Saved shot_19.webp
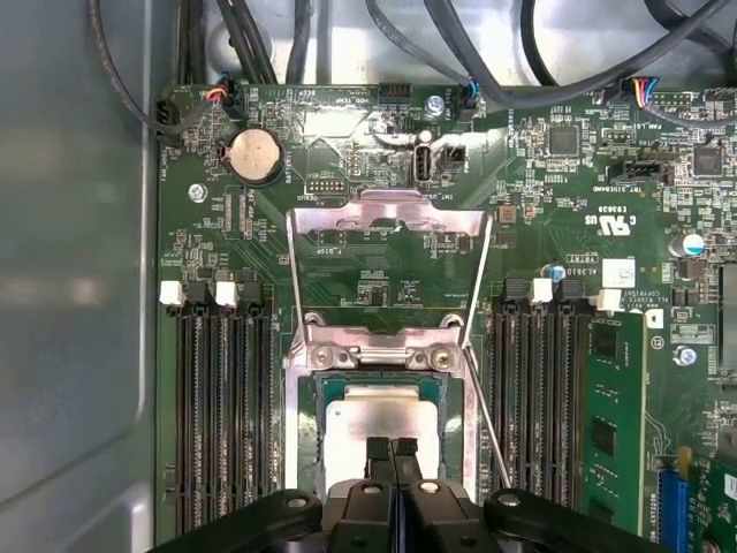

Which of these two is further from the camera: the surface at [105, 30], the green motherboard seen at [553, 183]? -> the green motherboard seen at [553, 183]
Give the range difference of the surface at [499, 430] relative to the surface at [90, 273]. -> Around 0.036 meters deeper.
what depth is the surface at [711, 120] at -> The depth is 0.168 meters.
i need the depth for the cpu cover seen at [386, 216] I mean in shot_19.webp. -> Looks like 0.175 meters.
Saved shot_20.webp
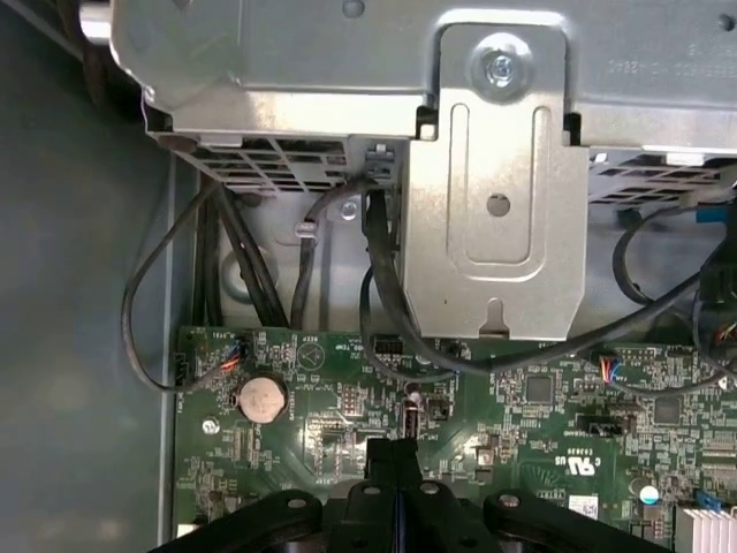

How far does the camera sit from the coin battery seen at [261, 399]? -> About 0.198 meters from the camera.
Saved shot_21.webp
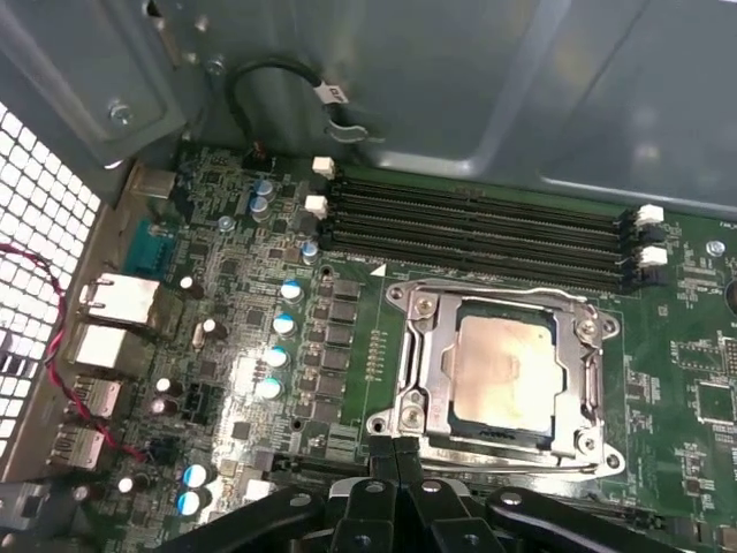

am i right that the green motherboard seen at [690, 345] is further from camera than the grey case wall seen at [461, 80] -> yes
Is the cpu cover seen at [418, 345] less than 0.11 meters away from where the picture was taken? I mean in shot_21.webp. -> no
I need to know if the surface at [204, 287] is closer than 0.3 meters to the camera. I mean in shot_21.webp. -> yes
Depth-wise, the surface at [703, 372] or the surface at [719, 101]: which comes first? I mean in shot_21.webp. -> It's the surface at [719, 101].
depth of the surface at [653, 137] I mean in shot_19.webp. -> Its depth is about 0.182 meters.
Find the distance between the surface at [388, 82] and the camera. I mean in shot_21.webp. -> I'd say 0.177 meters.
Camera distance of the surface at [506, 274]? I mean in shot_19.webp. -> 0.182 meters.
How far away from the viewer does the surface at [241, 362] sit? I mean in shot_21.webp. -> Estimated at 0.189 meters.
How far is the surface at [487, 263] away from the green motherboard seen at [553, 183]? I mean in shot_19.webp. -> Looks like 0.042 meters.
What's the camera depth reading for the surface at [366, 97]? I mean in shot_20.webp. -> Around 0.123 meters.
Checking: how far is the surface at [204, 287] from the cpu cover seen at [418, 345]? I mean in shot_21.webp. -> My estimate is 0.096 meters.
